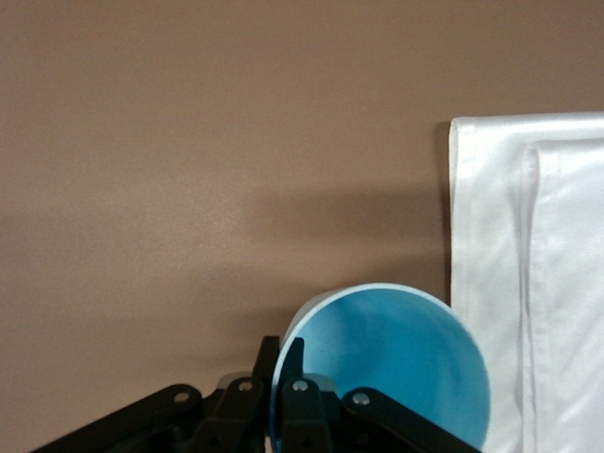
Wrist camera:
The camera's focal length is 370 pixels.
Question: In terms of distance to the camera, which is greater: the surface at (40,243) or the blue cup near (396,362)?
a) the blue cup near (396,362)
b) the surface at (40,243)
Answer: b

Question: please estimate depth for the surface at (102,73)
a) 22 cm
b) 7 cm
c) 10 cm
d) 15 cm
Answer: a

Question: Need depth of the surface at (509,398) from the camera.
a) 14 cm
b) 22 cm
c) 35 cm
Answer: b

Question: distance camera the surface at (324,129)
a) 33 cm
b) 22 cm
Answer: b

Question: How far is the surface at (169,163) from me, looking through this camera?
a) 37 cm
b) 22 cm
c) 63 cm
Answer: b

